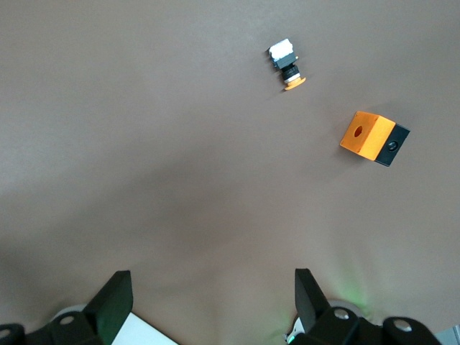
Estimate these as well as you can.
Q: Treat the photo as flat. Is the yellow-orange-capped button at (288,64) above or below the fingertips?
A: Above.
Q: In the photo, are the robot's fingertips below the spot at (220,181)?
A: Yes.
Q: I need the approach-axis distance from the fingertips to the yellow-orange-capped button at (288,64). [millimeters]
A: 321 millimeters.
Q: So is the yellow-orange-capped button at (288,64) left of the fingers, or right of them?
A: Right.
